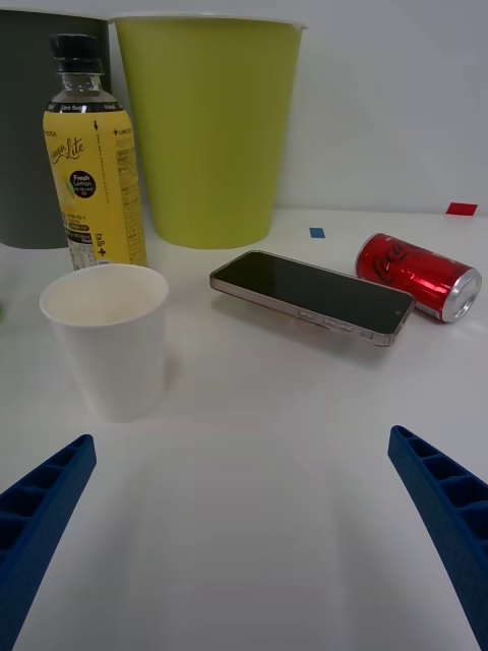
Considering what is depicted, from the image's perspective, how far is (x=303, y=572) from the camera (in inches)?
7.27

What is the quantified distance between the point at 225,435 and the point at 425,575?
0.126 metres

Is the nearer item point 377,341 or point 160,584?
point 160,584

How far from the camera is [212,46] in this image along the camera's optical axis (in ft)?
1.170

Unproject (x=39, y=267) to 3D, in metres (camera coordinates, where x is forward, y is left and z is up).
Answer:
(0.436, 0.224, 0.065)

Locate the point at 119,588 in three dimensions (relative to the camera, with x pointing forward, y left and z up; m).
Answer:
(0.176, 0.055, -0.117)

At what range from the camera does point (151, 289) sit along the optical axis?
0.252 m

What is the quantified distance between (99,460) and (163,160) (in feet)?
1.085

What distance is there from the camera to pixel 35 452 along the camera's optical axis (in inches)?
9.27

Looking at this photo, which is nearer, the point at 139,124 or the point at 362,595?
the point at 362,595

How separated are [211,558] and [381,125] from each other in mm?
583

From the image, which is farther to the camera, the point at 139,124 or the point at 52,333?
the point at 139,124

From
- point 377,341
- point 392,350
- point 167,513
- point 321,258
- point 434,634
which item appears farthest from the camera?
point 321,258

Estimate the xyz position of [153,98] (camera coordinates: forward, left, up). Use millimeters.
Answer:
(397, 90, 229)

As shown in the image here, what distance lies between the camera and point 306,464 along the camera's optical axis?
23.5 cm

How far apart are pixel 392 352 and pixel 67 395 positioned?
0.251 meters

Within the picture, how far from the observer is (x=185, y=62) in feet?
1.201

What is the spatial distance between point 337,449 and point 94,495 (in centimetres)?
14.2

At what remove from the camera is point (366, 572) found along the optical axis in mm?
185

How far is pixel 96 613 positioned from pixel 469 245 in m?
0.563

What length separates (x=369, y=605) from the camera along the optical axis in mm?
174

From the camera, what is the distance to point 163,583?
17.9cm

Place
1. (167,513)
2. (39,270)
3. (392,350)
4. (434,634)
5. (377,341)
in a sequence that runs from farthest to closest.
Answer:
(39,270) → (392,350) → (377,341) → (167,513) → (434,634)
